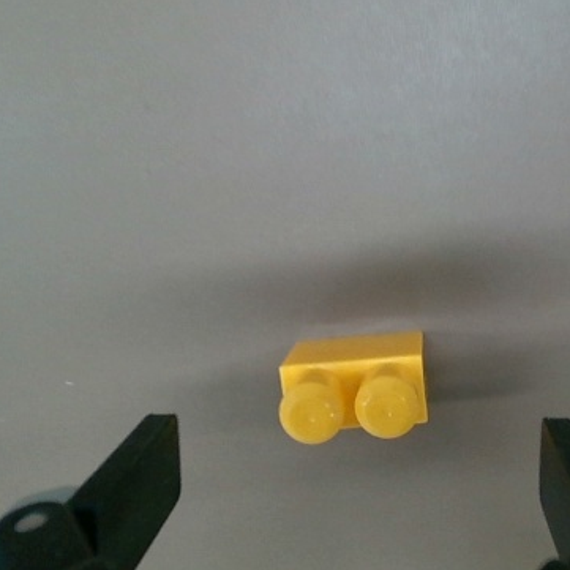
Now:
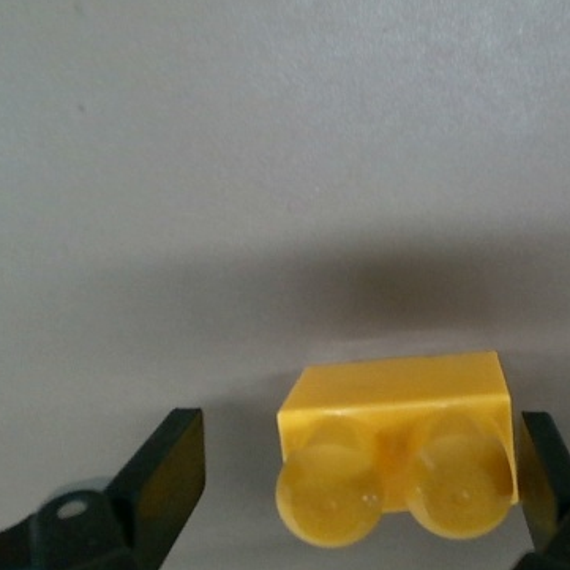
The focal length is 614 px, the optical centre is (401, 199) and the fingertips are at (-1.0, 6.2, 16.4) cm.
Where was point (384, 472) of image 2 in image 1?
[343, 400]
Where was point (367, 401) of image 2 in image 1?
[334, 360]
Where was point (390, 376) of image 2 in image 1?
[351, 347]
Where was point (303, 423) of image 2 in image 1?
[295, 373]
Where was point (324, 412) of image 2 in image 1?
[308, 367]
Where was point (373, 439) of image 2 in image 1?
[337, 381]
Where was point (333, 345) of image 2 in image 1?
[316, 326]
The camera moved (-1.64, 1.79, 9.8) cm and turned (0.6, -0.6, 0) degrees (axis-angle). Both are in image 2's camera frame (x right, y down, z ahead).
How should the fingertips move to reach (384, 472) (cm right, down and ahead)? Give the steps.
Same point in image 1: (343, 400)
Lens distortion: small
With the camera's turn undone = (343, 400) rotated by (-0.6, 0.6, 0) degrees = (349, 407)
Disparity in y = 407 - 472 = -65 px
Pixels from centre = 407 - 199 = 208 px
Depth = (focal length × move down - pixels from centre × move ahead) / disparity = (614 × 1.79 - 208 × 9.8) / (-65) = (1099.06 - 2038.4) / (-65) = -939.34 / (-65) = 14.5 cm
Right of the camera = (x - centre x) × depth / focal length = (384 - 401) × 14.5 / 614 = -0.4 cm
Down from the camera = (y - centre y) × depth / focal length = (472 - 199) × 14.5 / 614 = 6.4 cm
From the fingertips = (right, down, depth) - fingertips = (-0.4, 6.4, 14.5) - (-1.0, 6.2, 16.4) = (0.6, 0.2, -1.9) cm
Between the fingers? yes
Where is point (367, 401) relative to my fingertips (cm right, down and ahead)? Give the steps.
Same point in image 1: (334, 360)
Lens distortion: small
With the camera's turn undone = (334, 360) rotated by (-0.6, 0.6, 0) degrees = (340, 367)
Disparity in y = 367 - 401 = -34 px
Pixels from centre = 367 - 199 = 168 px
Depth = (focal length × move down - pixels from centre × move ahead) / disparity = (614 × 1.79 - 168 × 9.8) / (-34) = (1099.06 - 1646.4) / (-34) = -547.34 / (-34) = 16.1 cm
Right of the camera = (x - centre x) × depth / focal length = (367 - 401) × 16.1 / 614 = -0.9 cm
Down from the camera = (y - centre y) × depth / focal length = (401 - 199) × 16.1 / 614 = 5.3 cm
From the fingertips = (right, down, depth) - fingertips = (-0.9, 5.3, 16.1) - (-1.0, 6.2, 16.4) = (0.1, -0.9, -0.3) cm
Between the fingers? yes
